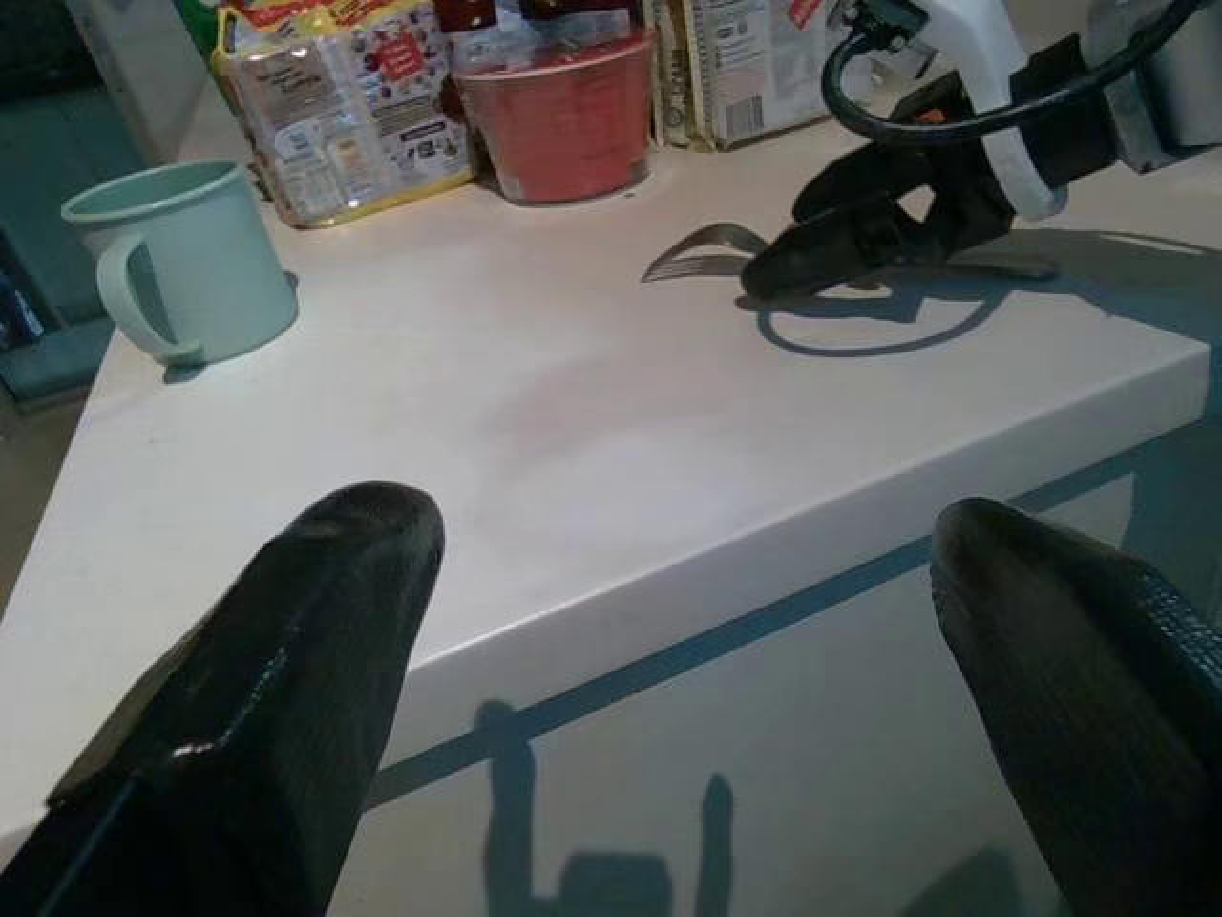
To grasp the pale green mug seen at [193, 285], the gripper must open about 8.1 centimetres.
